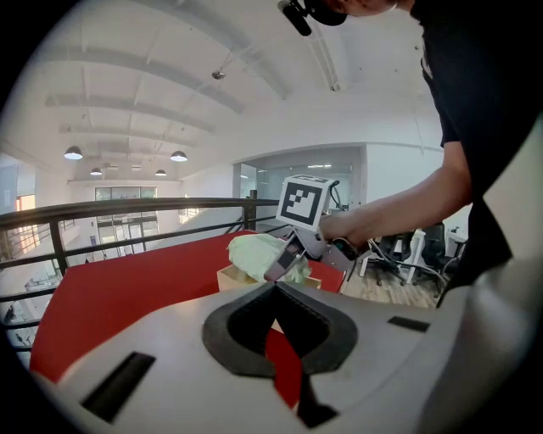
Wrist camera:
Q1. Is the distance from the camera to the point at column 236, row 112 greater than the distance to the packet at column 254, row 254? True or false?
A1. True

Q2. Need to know the nearer one: the point at column 162, row 169 or the point at column 271, row 99.
A2. point at column 271, row 99

Q3. The point at column 169, row 128 is how far from the camera (m)? No need to be exact. Just the number.
A3. 3.2

Q4. Where along the depth axis is the point at column 174, row 173, counting from the camera (m)? No need to be exact. Just the number.
A4. 5.3

Q5. Is the gap between the camera and the point at column 243, row 187 smaller than 3 m? True or false?
A5. False

Q6. Tell me how far it is between the packet at column 254, row 254 and the point at column 236, row 112. (in m) No need to be exact. Just the number.
A6. 4.5

Q7. Tell me the distance between the point at column 243, row 187 and the point at column 271, row 99. (in m) No need to be exact. Just the number.
A7. 3.3

